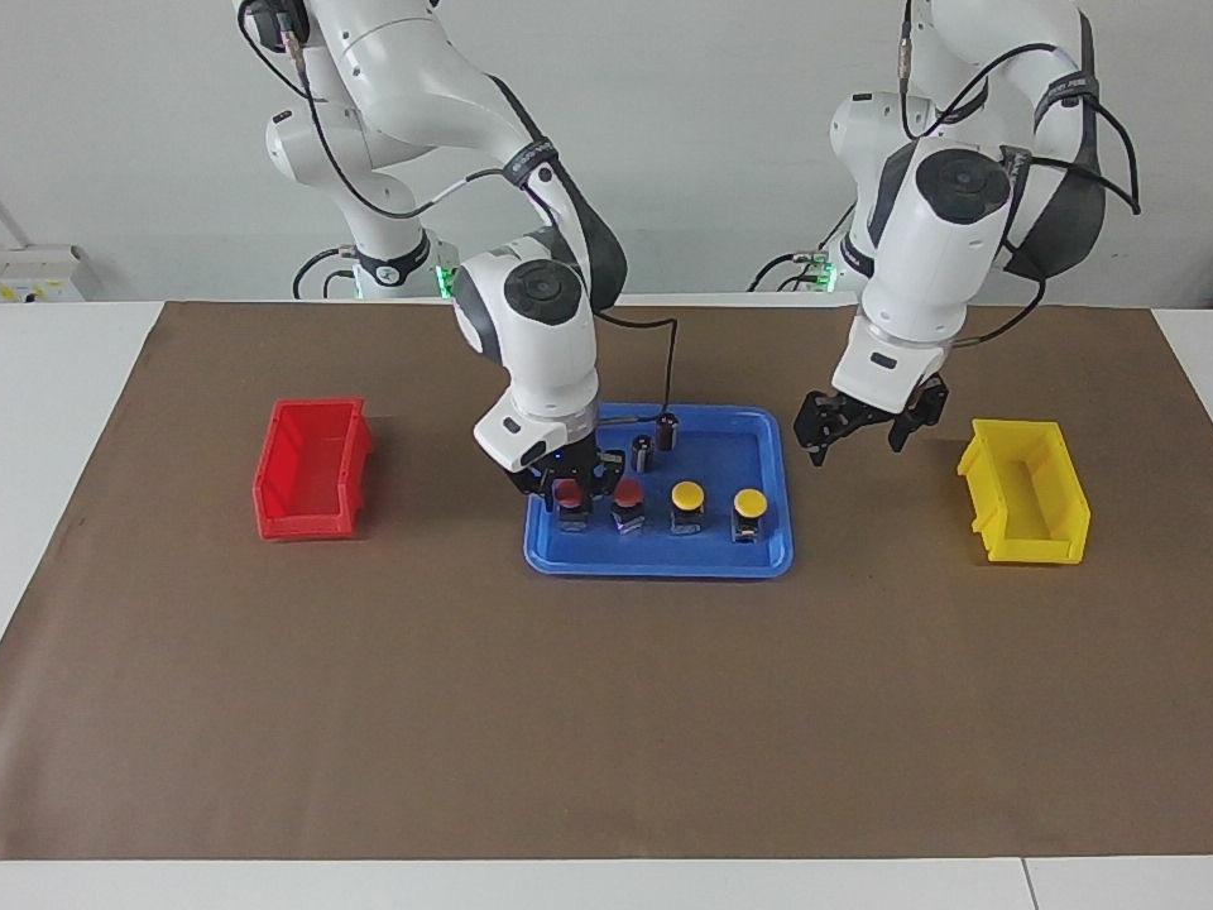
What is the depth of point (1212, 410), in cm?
114.5
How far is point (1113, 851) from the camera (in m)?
0.795
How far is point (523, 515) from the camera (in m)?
1.006
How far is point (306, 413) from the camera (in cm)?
103.6
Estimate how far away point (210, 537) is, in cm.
98.7
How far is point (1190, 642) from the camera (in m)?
0.928
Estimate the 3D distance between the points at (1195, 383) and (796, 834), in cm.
92.7
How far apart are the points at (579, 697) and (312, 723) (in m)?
0.294
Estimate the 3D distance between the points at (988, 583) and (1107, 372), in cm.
45.5
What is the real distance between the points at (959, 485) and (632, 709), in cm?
53.3
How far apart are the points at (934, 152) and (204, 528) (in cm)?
93.4
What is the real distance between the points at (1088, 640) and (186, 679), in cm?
105.2
